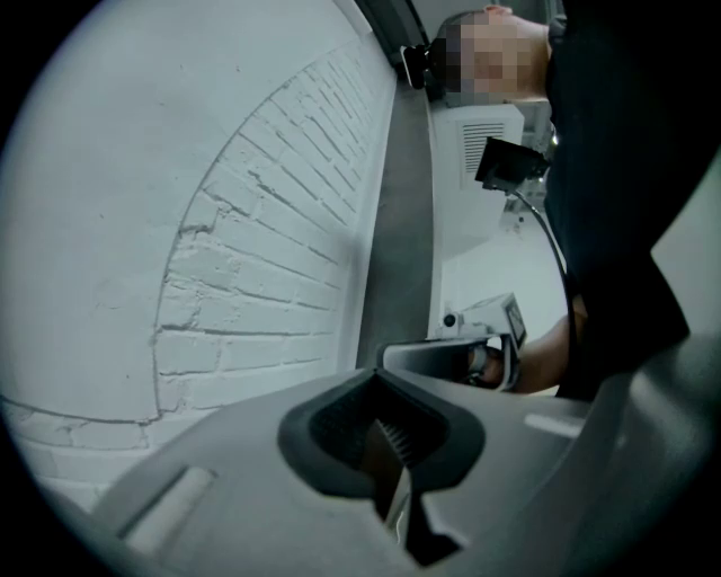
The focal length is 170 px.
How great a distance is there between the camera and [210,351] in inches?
7.44

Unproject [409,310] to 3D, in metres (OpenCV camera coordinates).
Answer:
(0.123, 0.063, 0.447)

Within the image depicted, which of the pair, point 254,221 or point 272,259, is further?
point 272,259

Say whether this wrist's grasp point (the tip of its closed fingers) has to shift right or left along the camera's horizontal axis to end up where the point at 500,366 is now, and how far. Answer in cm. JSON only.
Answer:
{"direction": "right", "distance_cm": 12.8}

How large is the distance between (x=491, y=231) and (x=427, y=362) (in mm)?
3166

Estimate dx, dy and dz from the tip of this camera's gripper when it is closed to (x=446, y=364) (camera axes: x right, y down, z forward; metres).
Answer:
(0.064, 0.014, 0.022)

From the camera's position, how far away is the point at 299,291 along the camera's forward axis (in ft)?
1.118

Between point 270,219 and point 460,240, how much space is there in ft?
10.916

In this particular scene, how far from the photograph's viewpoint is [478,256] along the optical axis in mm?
2700

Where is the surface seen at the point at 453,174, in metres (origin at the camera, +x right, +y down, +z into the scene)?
(0.942, -1.194, 1.476)

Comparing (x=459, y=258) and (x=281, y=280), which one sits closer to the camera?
(x=281, y=280)

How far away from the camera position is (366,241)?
1.755ft

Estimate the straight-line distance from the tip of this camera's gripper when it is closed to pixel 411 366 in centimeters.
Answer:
3.7

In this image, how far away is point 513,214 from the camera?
8.045 ft

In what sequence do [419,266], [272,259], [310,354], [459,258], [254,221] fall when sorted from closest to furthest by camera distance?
[254,221], [272,259], [310,354], [419,266], [459,258]

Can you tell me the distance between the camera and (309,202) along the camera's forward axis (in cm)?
34.6

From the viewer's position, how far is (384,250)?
52.2cm

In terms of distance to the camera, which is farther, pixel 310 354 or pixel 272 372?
pixel 310 354

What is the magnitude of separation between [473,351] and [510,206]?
3686 millimetres

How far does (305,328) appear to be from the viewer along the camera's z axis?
36.0cm

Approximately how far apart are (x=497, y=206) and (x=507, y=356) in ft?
8.328

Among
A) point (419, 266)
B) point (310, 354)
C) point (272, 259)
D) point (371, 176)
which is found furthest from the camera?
point (371, 176)

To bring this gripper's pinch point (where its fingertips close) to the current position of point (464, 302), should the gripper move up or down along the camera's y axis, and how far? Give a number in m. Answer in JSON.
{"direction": "down", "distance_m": 0.212}

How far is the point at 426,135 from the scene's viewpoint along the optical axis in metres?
0.551

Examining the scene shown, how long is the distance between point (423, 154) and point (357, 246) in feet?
1.491

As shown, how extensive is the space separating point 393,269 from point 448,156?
5.245ft

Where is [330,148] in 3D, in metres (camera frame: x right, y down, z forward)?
(-0.090, -0.376, 0.379)
